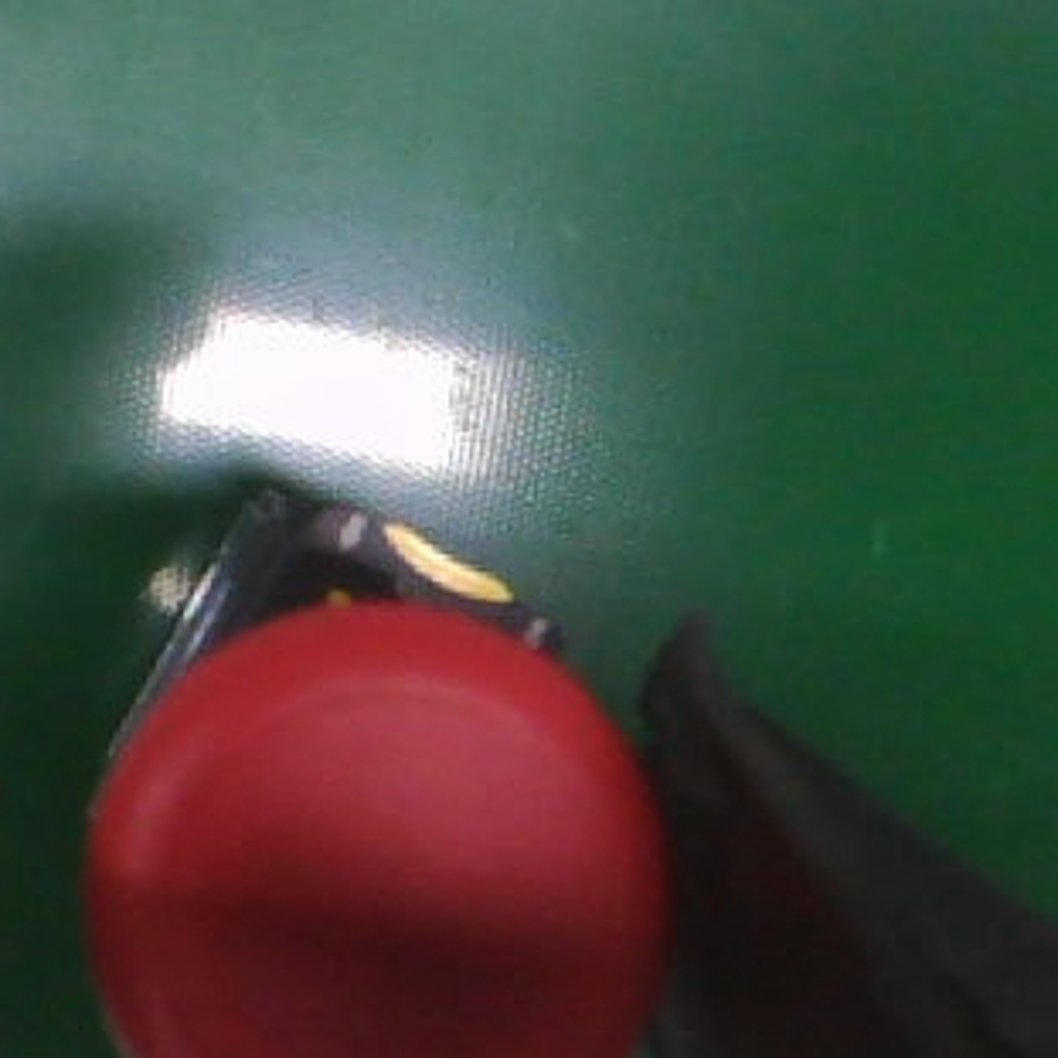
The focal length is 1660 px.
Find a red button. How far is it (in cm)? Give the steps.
Location: (375, 869)
Opposite edges: (90, 903), (665, 903)
Apparent size = 665 - 90 = 575 px
Real size ≈ 3.8 cm
Depth = focal length × real size / apparent size = 1660 × 3.8 / 575 = 11.0 cm
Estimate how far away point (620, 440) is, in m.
0.187
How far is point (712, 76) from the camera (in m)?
0.185
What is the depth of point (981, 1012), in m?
0.076
